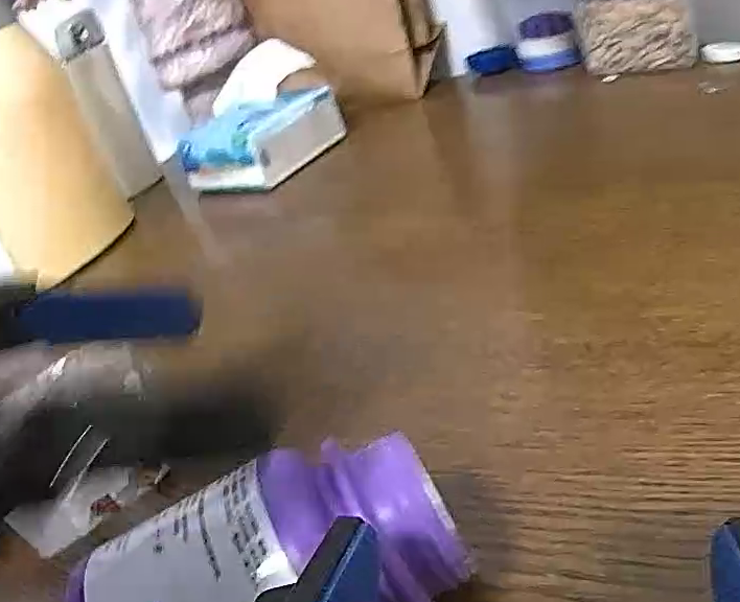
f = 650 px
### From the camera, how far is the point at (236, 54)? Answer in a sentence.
I'd say 70.1 centimetres.

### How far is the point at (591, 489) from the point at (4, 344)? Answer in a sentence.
I'd say 18.3 centimetres.

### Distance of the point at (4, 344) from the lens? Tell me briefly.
Around 16.9 centimetres.

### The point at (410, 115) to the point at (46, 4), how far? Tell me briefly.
Roughly 49.3 centimetres.

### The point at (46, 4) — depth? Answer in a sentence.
It's about 65.9 centimetres away.

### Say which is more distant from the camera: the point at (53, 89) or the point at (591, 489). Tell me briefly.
The point at (53, 89).

